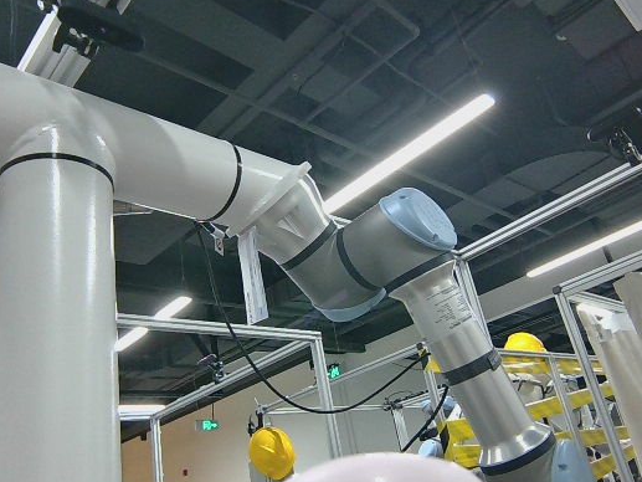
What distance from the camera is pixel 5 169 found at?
0.628 meters

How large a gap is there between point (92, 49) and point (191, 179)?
217 mm

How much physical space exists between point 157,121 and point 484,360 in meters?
0.563

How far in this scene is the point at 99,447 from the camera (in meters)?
0.544

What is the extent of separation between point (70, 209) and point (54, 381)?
0.182 m

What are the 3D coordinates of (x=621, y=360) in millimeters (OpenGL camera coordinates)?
(1123, -448, -2108)

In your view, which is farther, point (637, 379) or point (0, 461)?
point (637, 379)

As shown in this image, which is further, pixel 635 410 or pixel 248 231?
pixel 635 410

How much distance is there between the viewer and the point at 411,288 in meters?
0.830

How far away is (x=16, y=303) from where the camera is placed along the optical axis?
56.2 centimetres

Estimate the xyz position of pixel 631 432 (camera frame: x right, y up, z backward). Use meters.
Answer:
(1.131, -0.700, -2.048)

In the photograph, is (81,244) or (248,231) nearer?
(81,244)

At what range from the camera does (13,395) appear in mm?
532

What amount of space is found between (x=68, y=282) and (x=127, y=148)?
7.79 inches

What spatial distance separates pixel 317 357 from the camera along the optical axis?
196.8cm

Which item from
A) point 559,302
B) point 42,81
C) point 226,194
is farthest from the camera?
point 559,302

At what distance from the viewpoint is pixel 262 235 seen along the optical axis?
86.5 centimetres

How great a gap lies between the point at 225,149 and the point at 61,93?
22.7 cm

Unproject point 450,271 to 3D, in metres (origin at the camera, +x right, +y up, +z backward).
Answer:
(0.190, -0.045, -0.837)

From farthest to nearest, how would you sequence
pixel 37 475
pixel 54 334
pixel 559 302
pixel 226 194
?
pixel 559 302, pixel 226 194, pixel 54 334, pixel 37 475

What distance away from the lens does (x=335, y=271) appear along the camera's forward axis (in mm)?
879

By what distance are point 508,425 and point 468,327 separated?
0.498 feet

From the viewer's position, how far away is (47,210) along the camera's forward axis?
0.603 meters
